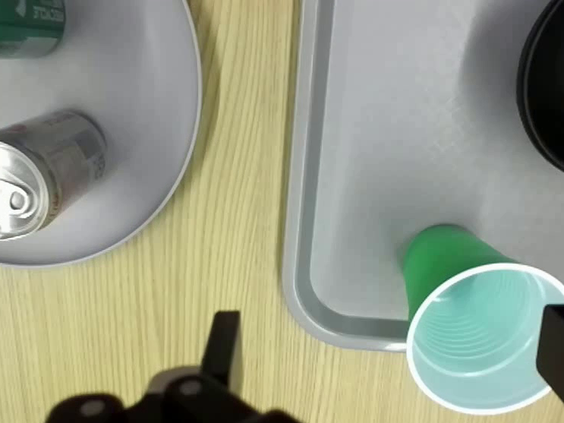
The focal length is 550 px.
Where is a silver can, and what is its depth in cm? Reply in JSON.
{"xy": [26, 165], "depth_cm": 28.5}
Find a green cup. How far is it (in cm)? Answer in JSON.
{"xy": [479, 295], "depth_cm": 39.0}
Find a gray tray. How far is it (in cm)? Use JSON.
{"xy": [414, 154], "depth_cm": 38.0}
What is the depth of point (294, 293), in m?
0.405
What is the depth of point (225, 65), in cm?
36.6
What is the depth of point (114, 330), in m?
0.440
